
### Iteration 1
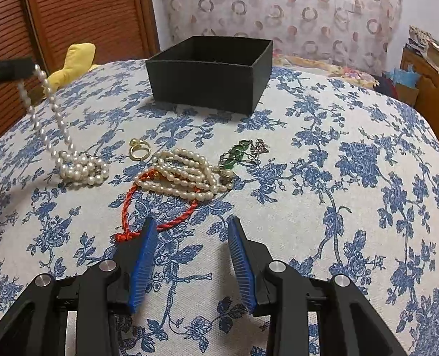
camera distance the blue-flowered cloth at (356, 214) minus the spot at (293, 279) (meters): 0.070
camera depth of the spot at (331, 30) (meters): 1.466
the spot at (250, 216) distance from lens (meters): 0.149

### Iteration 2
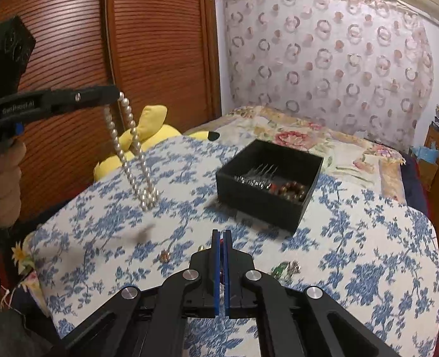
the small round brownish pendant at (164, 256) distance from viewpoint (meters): 0.228
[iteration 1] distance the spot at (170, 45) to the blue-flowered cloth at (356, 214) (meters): 2.517
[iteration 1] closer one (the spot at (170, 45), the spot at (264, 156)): spot at (264, 156)
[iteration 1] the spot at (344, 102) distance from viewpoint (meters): 0.255
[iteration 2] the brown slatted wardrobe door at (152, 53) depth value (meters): 0.847
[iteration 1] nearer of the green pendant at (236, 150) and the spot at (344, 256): spot at (344, 256)
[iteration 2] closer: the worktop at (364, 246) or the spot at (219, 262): spot at (219, 262)
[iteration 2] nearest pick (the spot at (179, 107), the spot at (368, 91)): spot at (179, 107)
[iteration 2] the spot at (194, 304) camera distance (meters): 0.064
